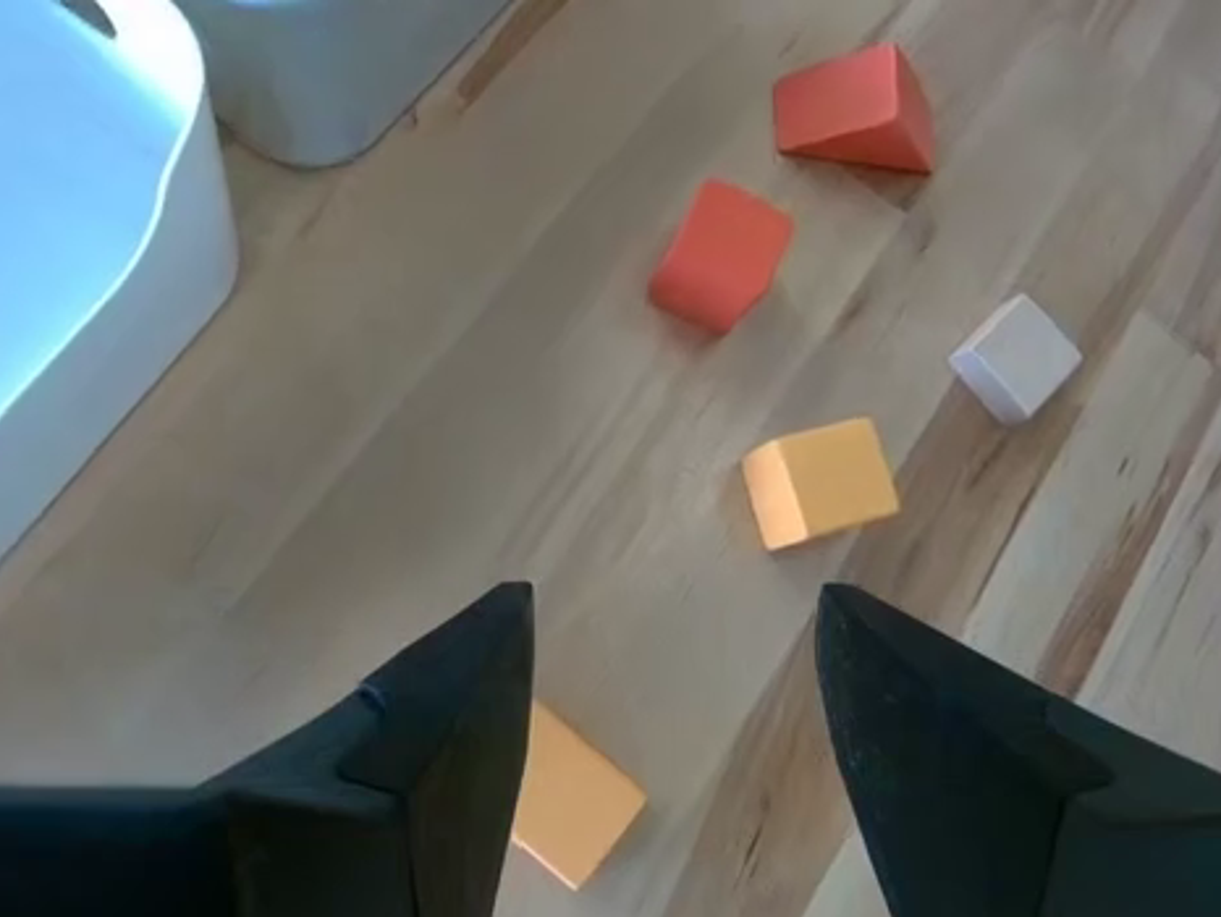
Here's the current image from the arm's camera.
### Pushing the small pale cube seen at (1015, 355) from its right side in the image, would it travel toward the edge or the middle of the photo?
the middle

### If a robot misplaced the orange block seen at (564, 792) onto the small pale cube seen at (1015, 355)'s location, which direction in the image fixes it, right or left?
left

